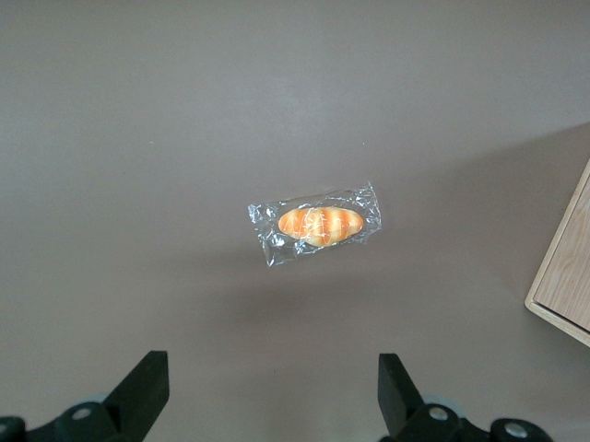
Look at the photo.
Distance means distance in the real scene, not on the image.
Any idea how far the spot at (300, 422) is from the spot at (172, 172)? Tell me briefly. Around 49.2 cm, point to point.
What is the distance between the camera and the spot at (205, 181)? Answer in a sentence. It's roughly 57.0 cm from the lens.
How far is the spot at (493, 154) located from the spot at (281, 426)? Tell me briefly. Close to 59.6 cm.
What distance separates the spot at (493, 154) from the camera? Answer in a sentence. I'd say 57.1 cm.
What distance is there between the spot at (28, 223) and the spot at (205, 181)? Answer in a sentence. I get 29.8 cm.
Depth to the spot at (300, 422), please. Tell me briefly. Roughly 64.5 cm from the viewpoint.
Estimate how far from the lens the spot at (71, 176) is. Tell me briefly. About 56.5 cm from the camera.
I want to know how far the spot at (281, 426) is from the camera. Answer in a sentence. The depth is 64.6 cm.
